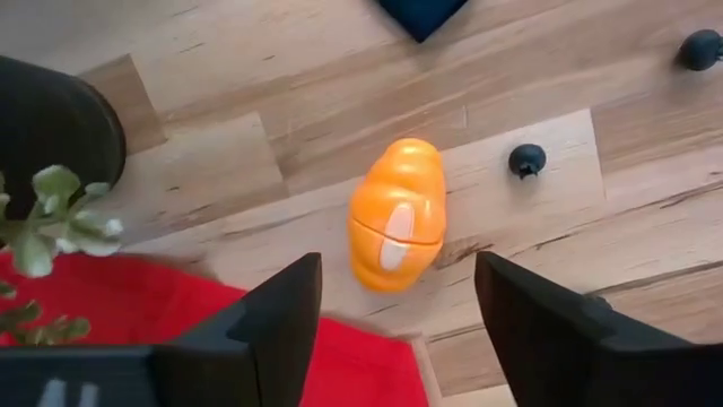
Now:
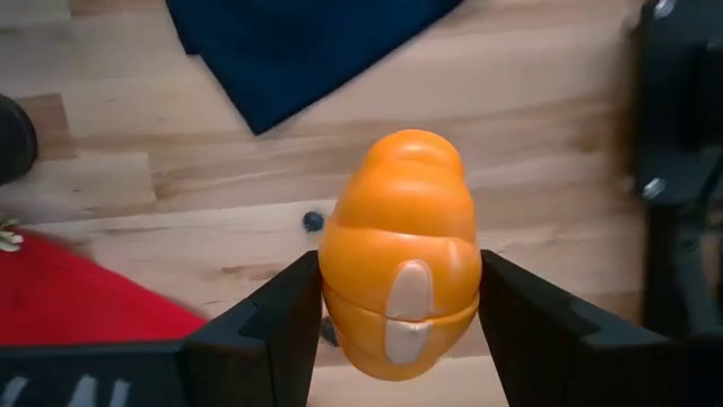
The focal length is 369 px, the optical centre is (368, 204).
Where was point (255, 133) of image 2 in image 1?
[418, 42]
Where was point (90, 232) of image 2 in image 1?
[204, 242]
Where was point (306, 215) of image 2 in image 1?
[515, 151]
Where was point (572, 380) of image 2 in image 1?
on the gripper
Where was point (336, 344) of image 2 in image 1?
hidden
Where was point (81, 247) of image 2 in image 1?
[198, 264]
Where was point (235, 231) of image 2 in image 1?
hidden
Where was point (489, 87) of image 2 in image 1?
out of view
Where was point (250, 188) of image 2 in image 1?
[417, 130]
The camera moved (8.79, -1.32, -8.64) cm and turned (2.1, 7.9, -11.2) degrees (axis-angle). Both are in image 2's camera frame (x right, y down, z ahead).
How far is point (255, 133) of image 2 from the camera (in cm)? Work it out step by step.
Match in image 1: (418, 42)
Lens distortion: small
Without the rotation = (418, 42) rotated by (-2.1, -7.9, 11.2) degrees = (395, 67)
Shift in x = 395 - 255 = 140 px
Pixels from centre = 395 - 368 = 27 px
Depth = (focal length * move right - pixels from centre * move ahead) / shift = (369 * 8.79 - 27 * (-8.64)) / 140 = (3243.51 - (-233.28)) / 140 = 3476.79 / 140 = 24.8 cm
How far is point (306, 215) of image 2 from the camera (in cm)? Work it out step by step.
Match in image 1: (515, 151)
Lens distortion: small
Without the rotation = (515, 151) rotated by (-2.1, -7.9, 11.2) degrees = (464, 190)
Shift in x = 464 - 306 = 158 px
Pixels from centre = 464 - 368 = 96 px
Depth = (focal length * move right - pixels from centre * move ahead) / shift = (369 * 8.79 - 96 * (-8.64)) / 158 = (3243.51 - (-829.44)) / 158 = 4072.95 / 158 = 25.8 cm
